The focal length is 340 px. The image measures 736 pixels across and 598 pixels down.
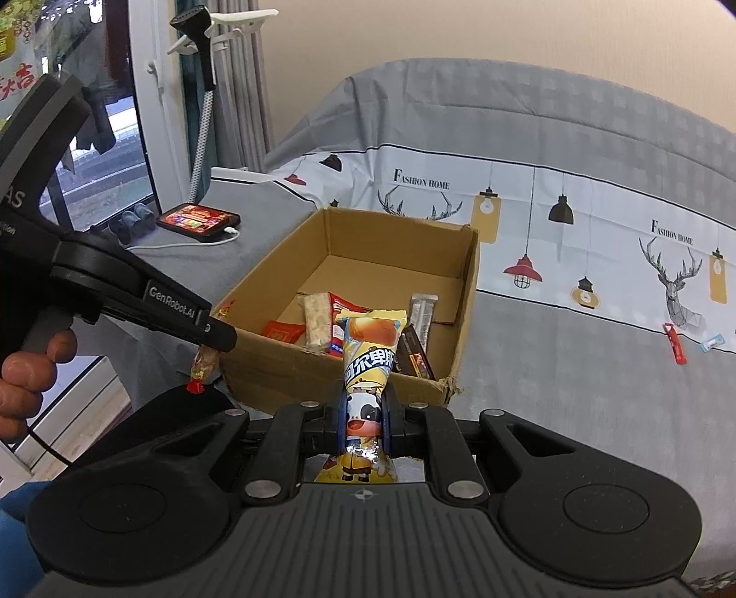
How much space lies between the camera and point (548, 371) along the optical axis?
1.495 ft

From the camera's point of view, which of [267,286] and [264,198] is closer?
[267,286]

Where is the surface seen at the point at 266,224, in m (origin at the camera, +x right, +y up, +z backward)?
(-0.165, 0.139, -0.543)

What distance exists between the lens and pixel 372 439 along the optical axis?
4.34 inches

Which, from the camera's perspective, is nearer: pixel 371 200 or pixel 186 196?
pixel 371 200

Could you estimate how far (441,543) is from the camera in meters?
0.043

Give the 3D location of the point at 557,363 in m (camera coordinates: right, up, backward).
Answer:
(0.294, -0.085, -0.466)

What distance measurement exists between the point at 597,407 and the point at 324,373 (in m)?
0.379

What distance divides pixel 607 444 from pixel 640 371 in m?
0.174

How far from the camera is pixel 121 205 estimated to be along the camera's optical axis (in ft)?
7.296

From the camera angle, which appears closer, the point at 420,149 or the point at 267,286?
the point at 267,286

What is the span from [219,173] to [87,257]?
62.2cm

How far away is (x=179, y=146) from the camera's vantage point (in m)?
0.998

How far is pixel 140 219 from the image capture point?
2.185m

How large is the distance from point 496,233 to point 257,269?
0.494 metres

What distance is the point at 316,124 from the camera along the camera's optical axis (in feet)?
2.672

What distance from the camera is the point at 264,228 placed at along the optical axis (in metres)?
0.536

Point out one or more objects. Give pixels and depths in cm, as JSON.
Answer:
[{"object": "yellow cow-print snack bar", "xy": [368, 368], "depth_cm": 13.6}]
